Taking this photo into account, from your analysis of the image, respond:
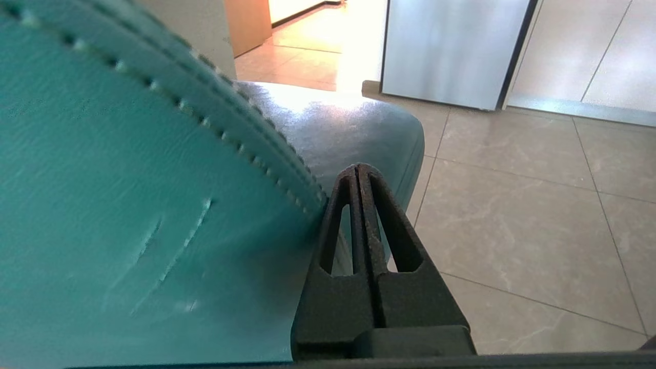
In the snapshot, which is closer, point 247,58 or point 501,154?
point 501,154

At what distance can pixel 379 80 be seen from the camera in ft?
6.36

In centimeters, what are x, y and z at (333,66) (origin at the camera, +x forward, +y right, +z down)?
(233.4, 0.6, -86.0)

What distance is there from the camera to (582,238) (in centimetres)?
108.4

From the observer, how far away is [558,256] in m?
1.02

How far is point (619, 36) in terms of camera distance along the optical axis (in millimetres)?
1431

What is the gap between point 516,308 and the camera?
0.89 meters

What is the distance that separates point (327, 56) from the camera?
2508 millimetres

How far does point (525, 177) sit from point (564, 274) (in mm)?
488

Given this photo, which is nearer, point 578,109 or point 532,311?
point 532,311

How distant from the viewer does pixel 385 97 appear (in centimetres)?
189.4

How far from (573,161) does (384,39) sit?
3.533 feet

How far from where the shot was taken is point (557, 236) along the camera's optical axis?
109.3 centimetres

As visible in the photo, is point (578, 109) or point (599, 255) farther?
point (578, 109)

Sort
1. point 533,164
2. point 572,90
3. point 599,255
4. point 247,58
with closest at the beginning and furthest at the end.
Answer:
point 599,255 < point 533,164 < point 572,90 < point 247,58

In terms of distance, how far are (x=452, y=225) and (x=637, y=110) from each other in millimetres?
1236

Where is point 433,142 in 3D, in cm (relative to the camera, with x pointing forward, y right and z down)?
(154.8, 47.6, -21.4)

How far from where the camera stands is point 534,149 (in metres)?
1.49

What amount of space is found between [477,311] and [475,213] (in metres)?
0.40

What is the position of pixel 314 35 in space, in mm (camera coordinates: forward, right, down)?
(2962, -160, -1378)

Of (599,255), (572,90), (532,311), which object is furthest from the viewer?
(572,90)

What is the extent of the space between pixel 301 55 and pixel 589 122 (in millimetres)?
1904

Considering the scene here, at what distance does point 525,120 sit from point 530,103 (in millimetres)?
110
